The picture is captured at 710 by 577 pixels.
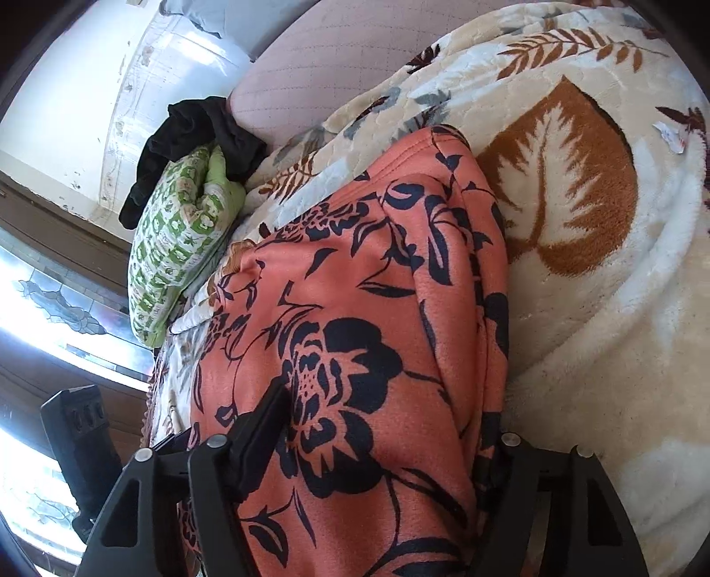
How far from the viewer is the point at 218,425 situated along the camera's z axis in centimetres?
14.2

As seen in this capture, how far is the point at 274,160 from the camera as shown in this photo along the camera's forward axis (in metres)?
0.37

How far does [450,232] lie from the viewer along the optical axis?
96mm

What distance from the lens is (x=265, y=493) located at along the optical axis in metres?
0.09

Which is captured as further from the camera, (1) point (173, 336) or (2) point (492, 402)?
(1) point (173, 336)

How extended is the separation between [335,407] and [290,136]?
1.335 feet

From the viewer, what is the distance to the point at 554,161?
104mm

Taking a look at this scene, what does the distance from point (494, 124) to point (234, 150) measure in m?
0.40

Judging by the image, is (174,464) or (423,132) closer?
(174,464)

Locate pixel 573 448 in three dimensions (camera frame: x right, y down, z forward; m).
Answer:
(0.074, 0.047, 0.064)

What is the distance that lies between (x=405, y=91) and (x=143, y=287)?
0.60 m

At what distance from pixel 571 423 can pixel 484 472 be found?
40mm

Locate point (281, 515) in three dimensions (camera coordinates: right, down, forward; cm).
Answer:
(-3.1, 8.1, 8.3)

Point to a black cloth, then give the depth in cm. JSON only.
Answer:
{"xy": [195, 133], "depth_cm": 37.5}

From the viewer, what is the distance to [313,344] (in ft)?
0.35

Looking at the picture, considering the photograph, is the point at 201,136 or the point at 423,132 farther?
the point at 201,136

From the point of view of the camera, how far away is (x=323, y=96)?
28.9 centimetres

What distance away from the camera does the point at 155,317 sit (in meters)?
0.50
